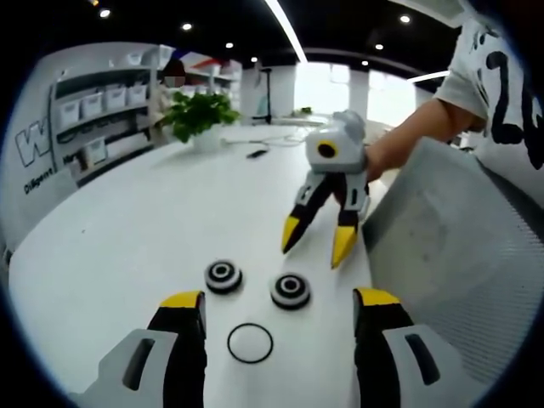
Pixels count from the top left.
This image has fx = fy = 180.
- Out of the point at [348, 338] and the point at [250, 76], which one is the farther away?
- Looks like the point at [250, 76].
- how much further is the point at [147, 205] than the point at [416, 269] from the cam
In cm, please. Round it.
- Just about 18 cm.
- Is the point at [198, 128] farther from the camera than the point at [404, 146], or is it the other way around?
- The point at [198, 128] is more distant.
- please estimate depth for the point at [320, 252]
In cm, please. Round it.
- Looks like 24 cm.
